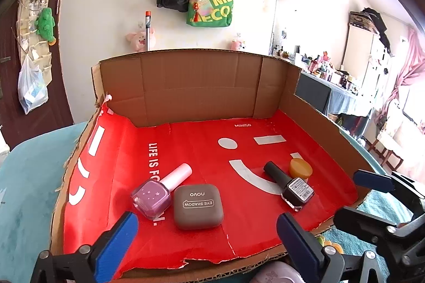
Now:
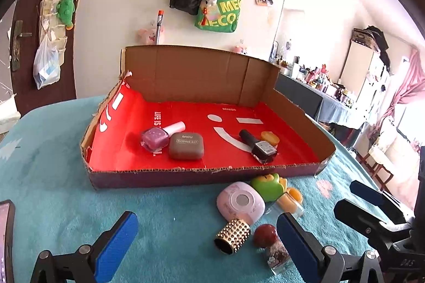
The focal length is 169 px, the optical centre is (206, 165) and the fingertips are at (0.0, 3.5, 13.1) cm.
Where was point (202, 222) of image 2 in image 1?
out of view
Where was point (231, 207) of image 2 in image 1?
out of view
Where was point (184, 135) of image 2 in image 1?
[193, 193]
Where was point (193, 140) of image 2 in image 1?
[206, 200]
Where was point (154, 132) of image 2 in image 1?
[149, 192]
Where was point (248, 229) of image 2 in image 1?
out of view
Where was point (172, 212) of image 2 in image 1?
out of view
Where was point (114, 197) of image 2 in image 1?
out of view
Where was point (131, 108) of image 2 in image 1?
[117, 144]
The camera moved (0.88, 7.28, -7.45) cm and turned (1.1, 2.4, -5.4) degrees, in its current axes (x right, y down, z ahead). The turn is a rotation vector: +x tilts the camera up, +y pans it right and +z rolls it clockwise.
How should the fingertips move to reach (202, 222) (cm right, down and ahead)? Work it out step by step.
Same point in image 1: out of view, so can't triangulate
Estimated depth ≈ 17.3 cm
Right of the camera ≈ -0.4 cm
Down from the camera ≈ 6.1 cm
From the fingertips = (right, down, depth) − fingertips = (-0.4, 6.1, 17.3) − (0.0, 3.5, 13.1) = (-0.4, 2.6, 4.2) cm
Between the fingers? no
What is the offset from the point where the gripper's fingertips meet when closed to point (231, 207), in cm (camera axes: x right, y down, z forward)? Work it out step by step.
Same point in image 1: out of view, so can't triangulate
Estimated depth ≈ 17.1 cm
Right of the camera ≈ 2.6 cm
Down from the camera ≈ 4.4 cm
From the fingertips = (right, down, depth) − fingertips = (2.6, 4.4, 17.1) − (0.0, 3.5, 13.1) = (2.6, 0.9, 4.0) cm
Between the fingers? no
